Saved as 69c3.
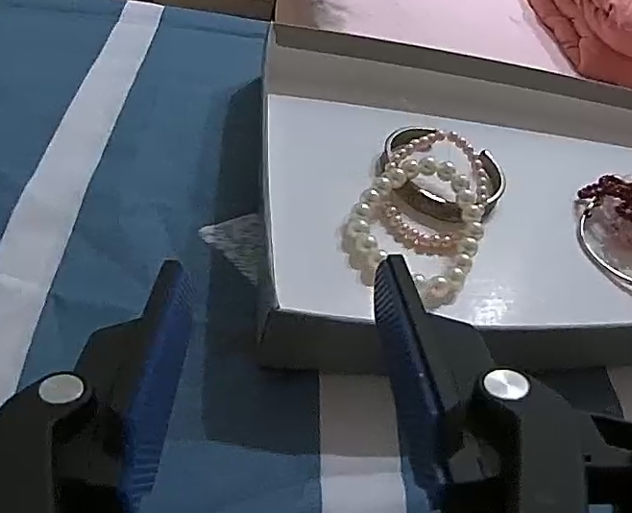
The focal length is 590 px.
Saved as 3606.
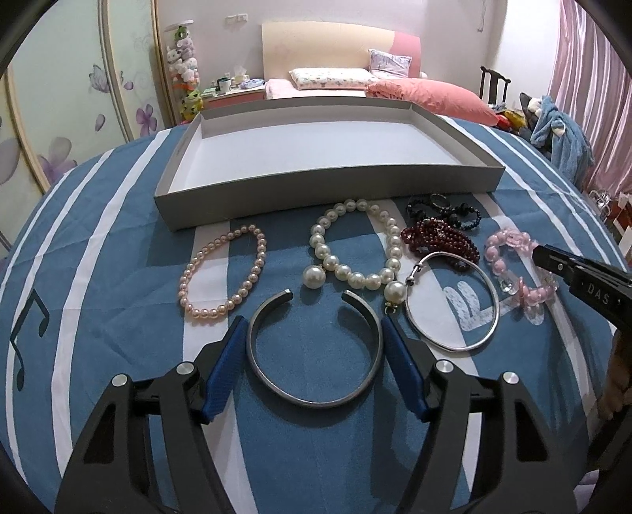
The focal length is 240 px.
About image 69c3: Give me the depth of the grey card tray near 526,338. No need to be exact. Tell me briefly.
Close to 204 millimeters.
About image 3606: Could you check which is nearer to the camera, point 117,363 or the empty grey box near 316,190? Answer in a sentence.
Point 117,363 is the nearer one.
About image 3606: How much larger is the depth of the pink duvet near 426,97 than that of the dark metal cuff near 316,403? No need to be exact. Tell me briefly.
About 838 millimeters further away.
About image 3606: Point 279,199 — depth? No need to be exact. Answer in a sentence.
Point 279,199 sits about 167 millimeters away.
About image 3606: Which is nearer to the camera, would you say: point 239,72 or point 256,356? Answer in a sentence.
Point 256,356 is in front.
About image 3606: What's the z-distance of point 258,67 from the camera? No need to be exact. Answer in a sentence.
Its depth is about 1557 millimeters.
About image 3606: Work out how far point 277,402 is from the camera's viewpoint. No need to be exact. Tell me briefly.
100 millimeters from the camera.
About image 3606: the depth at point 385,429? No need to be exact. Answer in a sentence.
I'd estimate 91 millimeters.
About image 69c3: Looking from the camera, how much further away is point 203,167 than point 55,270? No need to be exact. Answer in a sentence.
That's about 61 millimeters.
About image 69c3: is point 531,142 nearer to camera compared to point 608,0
Yes.
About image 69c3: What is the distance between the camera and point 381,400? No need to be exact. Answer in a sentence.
It's roughly 210 millimeters from the lens.
